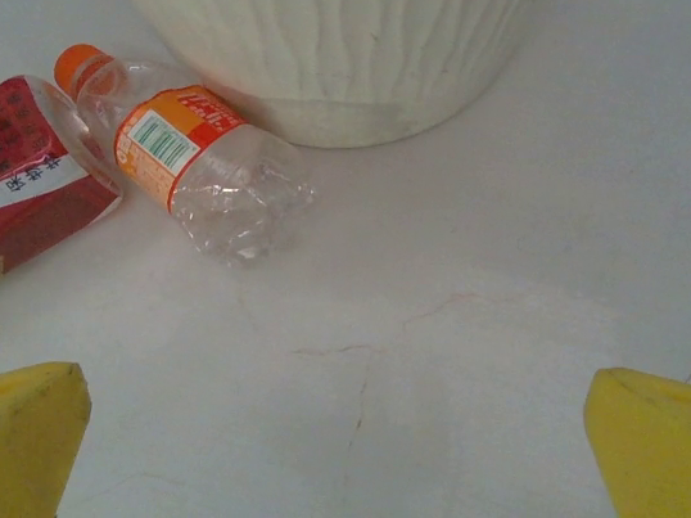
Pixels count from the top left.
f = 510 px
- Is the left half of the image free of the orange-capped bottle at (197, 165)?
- no
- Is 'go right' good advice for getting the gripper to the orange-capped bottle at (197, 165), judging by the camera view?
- no
